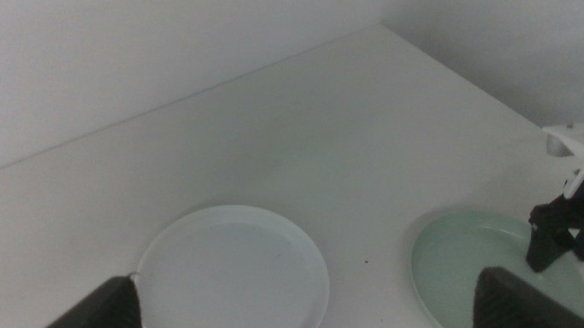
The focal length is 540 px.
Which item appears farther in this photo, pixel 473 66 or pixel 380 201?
pixel 473 66

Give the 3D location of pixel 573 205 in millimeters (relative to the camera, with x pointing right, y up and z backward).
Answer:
(269, -40, -522)

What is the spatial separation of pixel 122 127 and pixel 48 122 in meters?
0.092

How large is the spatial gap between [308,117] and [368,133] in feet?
0.280

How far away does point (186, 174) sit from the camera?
0.661 meters

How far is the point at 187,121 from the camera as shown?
728 mm

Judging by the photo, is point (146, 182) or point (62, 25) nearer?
point (62, 25)

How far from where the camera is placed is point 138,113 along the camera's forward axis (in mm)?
727

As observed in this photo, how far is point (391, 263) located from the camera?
58.8cm

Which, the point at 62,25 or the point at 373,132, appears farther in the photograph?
the point at 373,132

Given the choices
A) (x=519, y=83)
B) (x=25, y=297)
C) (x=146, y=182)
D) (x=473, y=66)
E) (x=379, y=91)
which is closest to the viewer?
(x=25, y=297)

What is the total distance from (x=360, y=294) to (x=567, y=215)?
8.48 inches

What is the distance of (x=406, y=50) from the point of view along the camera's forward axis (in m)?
0.886

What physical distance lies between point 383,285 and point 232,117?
31.1cm

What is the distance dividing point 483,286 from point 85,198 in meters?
0.580

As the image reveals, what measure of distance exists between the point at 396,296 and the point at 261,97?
35.1 cm

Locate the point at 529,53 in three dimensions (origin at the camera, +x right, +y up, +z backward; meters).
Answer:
(0.388, 0.181, -0.899)

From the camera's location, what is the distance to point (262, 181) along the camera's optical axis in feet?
2.175

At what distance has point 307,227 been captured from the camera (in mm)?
617

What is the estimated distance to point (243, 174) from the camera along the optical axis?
0.669 meters

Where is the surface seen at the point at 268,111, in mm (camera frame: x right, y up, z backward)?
(-32, 72, -754)

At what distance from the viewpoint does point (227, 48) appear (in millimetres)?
758

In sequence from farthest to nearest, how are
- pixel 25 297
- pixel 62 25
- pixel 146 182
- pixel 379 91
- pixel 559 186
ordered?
pixel 379 91, pixel 559 186, pixel 146 182, pixel 62 25, pixel 25 297
